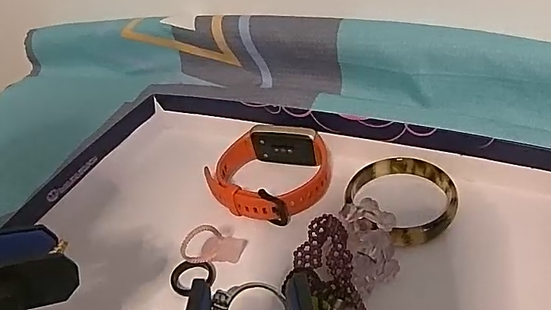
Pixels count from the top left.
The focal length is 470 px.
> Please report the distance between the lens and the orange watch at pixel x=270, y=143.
Its depth is about 11.3in.
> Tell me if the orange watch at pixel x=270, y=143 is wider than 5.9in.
Nope.
